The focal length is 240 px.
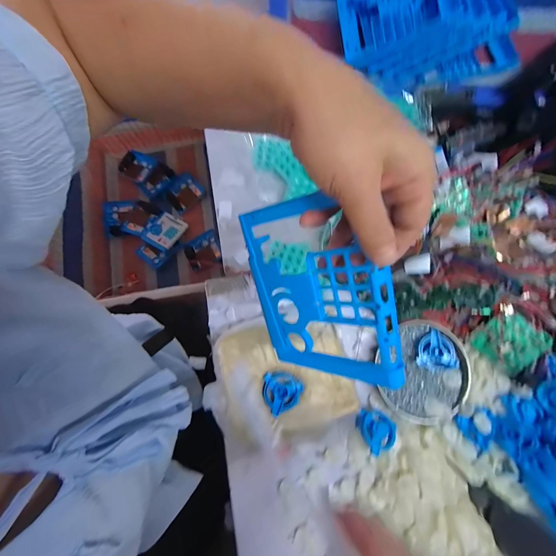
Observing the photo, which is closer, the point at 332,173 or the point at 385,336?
the point at 332,173

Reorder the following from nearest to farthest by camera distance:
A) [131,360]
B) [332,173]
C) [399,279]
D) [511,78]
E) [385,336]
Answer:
[332,173]
[385,336]
[131,360]
[399,279]
[511,78]

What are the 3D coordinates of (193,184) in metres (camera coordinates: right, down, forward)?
(-0.380, -0.421, 1.097)

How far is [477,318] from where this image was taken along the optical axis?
372 mm

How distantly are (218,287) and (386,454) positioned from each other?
34.5 centimetres

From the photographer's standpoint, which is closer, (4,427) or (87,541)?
(4,427)

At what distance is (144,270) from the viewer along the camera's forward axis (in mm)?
1046

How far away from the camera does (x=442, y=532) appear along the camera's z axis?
0.307 metres

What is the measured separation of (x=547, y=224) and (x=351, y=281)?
13.80 inches

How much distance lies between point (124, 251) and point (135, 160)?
0.446 metres

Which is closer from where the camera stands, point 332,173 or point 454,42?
point 332,173

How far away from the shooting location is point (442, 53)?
15.41 inches

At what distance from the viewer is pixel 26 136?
16.0 centimetres

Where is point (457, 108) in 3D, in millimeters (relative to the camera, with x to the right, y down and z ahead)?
(305, -289, 415)

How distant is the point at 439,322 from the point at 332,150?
13.54 inches

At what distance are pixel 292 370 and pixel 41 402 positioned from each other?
0.858 feet

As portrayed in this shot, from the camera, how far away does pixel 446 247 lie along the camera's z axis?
11.88 inches

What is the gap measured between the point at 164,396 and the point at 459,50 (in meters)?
0.657

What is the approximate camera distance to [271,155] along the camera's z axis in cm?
41.4

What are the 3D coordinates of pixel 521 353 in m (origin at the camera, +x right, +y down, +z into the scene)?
(0.351, 0.108, 0.352)

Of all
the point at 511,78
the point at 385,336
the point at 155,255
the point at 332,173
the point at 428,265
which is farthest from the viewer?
the point at 155,255

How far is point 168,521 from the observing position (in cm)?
36.0

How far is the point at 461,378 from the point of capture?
358 mm
